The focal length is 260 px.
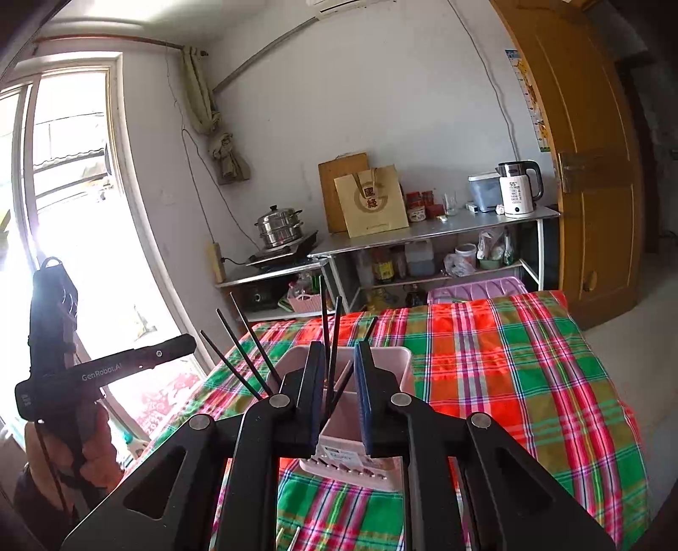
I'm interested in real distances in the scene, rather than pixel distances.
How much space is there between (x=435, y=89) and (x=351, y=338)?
4.736 ft

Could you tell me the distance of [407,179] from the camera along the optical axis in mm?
1385

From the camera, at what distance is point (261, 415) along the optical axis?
66 millimetres

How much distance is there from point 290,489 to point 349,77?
1.780m

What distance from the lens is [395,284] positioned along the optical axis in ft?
4.906

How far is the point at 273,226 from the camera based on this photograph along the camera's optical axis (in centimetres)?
139.0

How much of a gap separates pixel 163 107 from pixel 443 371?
6.010 ft

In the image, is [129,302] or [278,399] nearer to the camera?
[278,399]

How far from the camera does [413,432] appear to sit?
0.059 meters

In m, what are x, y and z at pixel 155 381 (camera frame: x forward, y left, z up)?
(1.753, 1.586, -0.849)

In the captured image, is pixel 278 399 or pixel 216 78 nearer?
pixel 278 399

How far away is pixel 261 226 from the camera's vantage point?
1.418m

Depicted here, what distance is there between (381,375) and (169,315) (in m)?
1.501

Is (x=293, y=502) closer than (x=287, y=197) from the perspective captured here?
Yes

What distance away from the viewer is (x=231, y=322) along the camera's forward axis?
154.3 centimetres

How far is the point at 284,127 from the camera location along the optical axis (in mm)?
1440

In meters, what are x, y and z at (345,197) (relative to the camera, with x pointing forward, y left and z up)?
(1.251, -0.042, 0.433)

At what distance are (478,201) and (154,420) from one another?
246.0 centimetres

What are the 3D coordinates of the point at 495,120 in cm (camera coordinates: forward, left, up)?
(106.3, -90.3, 93.3)

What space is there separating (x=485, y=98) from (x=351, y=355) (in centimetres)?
158.9

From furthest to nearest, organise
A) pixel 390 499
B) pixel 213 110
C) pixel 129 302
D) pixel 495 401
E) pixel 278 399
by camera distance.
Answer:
pixel 129 302
pixel 213 110
pixel 495 401
pixel 390 499
pixel 278 399

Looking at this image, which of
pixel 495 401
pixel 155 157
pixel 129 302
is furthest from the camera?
pixel 129 302

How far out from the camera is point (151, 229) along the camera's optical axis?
1083 mm
